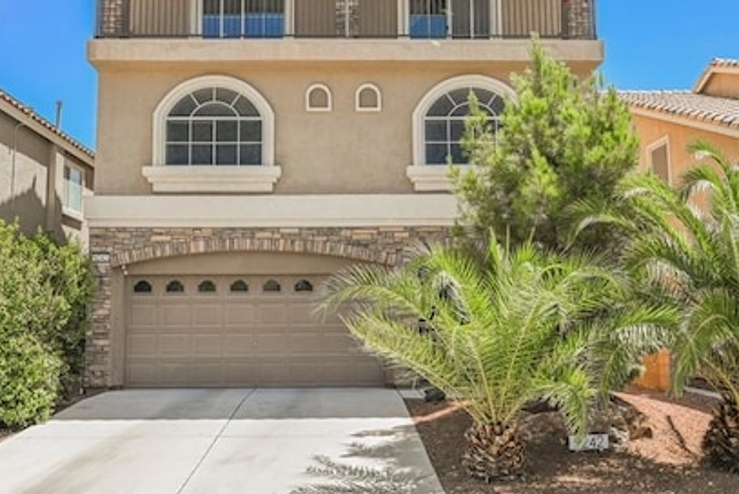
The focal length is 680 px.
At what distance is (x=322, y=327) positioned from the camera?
13948 mm

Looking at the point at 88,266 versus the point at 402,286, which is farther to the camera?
the point at 88,266

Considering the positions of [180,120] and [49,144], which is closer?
[180,120]

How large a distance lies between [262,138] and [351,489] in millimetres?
8233

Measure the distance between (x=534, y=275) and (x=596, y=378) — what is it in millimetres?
1464

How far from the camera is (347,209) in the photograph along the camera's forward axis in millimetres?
13719

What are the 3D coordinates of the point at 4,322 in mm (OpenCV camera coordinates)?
(-5563, 1148, 10258)

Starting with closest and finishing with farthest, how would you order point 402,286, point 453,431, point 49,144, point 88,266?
1. point 402,286
2. point 453,431
3. point 88,266
4. point 49,144

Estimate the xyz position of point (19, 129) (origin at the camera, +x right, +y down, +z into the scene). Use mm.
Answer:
(-8257, -2758, 15908)

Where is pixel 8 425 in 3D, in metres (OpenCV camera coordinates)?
(-5.53, 2.74, 10.29)

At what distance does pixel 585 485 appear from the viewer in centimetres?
766

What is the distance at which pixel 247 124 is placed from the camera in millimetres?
13967

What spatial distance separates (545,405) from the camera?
1024 centimetres

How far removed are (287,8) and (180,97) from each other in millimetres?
3183

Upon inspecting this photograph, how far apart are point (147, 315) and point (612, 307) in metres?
9.32

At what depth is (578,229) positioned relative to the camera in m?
8.66

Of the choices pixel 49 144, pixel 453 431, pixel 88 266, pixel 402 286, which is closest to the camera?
pixel 402 286

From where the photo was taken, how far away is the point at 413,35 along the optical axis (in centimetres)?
1510

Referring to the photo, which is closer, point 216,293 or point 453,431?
point 453,431

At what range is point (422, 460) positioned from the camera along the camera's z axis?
8646mm

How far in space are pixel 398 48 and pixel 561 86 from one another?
5007mm

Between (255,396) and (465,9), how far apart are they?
9.49 metres

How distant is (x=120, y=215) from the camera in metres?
13.5
